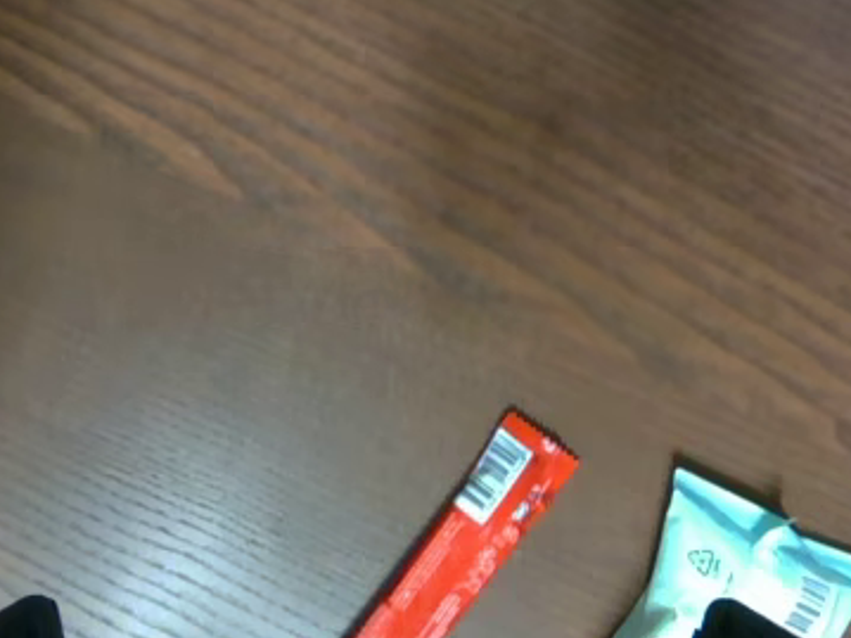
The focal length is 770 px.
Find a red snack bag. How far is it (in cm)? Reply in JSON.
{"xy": [525, 466], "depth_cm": 28.4}
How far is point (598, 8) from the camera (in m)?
0.285
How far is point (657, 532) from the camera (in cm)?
29.2
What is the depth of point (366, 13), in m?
0.285
